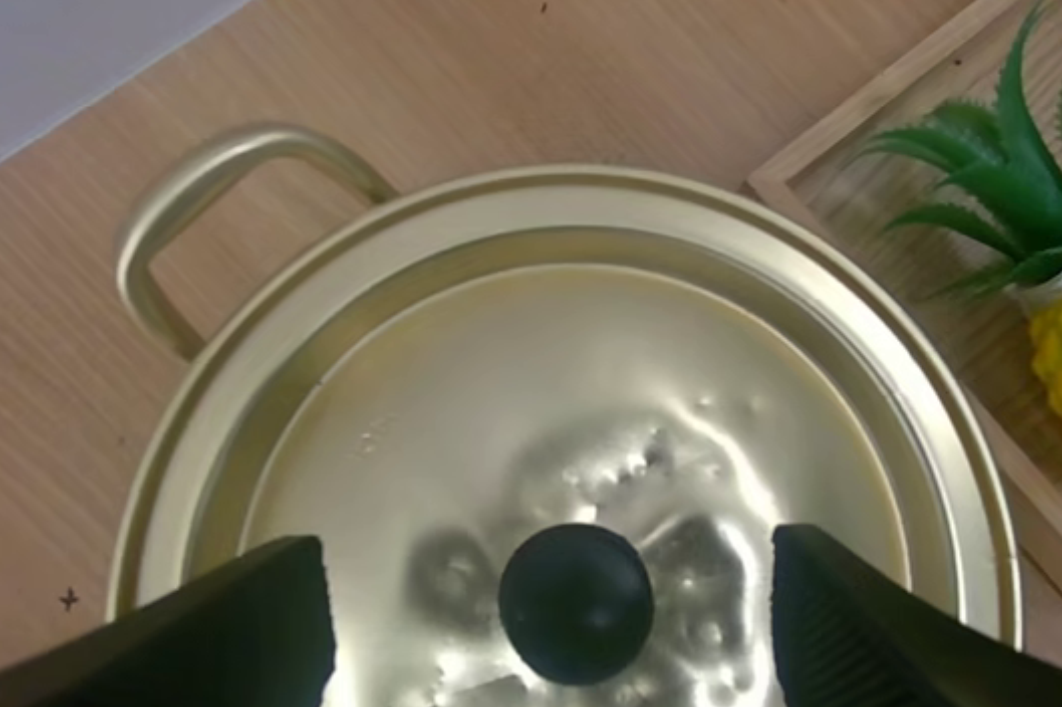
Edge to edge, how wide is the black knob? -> 2.4 centimeters
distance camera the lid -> 15.2 centimeters
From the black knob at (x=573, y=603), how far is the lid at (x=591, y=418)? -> 4.3 centimeters
